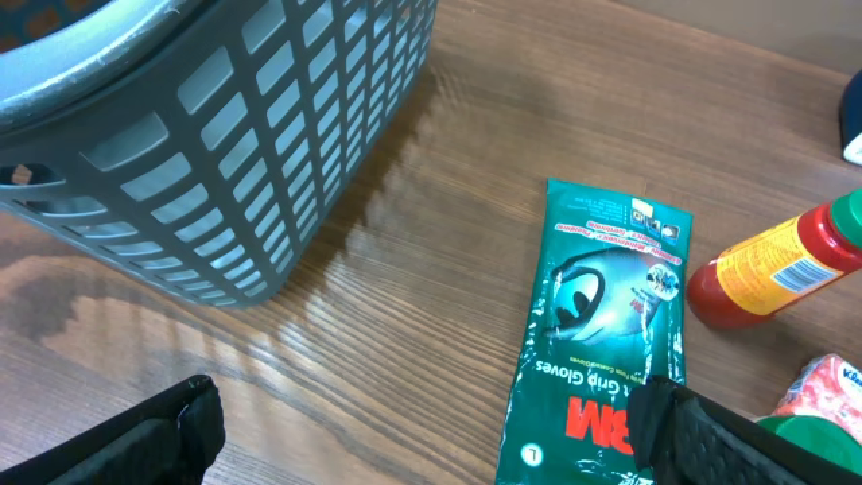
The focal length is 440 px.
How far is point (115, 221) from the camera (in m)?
0.173
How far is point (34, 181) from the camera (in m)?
0.144
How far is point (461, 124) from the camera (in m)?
0.469
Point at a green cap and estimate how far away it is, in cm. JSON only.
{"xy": [842, 202], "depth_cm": 27.0}
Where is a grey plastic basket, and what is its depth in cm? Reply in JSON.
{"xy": [183, 152], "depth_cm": 16.7}
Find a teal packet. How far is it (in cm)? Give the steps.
Pixel: (602, 334)
Endpoints: (525, 331), (683, 360)
Size in pixels = √((683 - 525)² + (360 - 331)²) = 161 px
Real size ≈ 12.9 cm
Distance = focal length × real size / size in pixels = 440 × 12.9 / 161 = 35.3 cm
